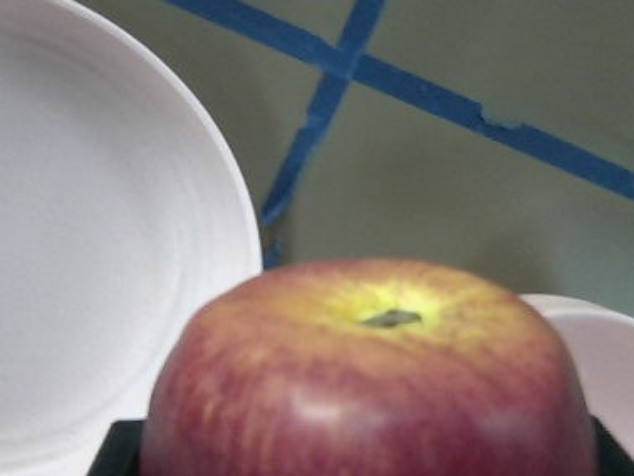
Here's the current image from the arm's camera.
> Work out how far the spot at pixel (138, 144) is from the camera's viewpoint.
0.259 m.
> Work out how far the spot at pixel (156, 418) is from the camera's viewpoint.
0.128 m.
> Work out how far the spot at pixel (626, 41) is from the camera's viewpoint.
0.285 m.
> Work out how far the spot at pixel (569, 463) is from the camera's viewpoint.
0.119 m.
> Work out how far the spot at pixel (0, 292) is from the camera's viewpoint.
0.272 m.
> Work out how far the spot at pixel (136, 41) is from the camera's viewpoint.
0.233 m.
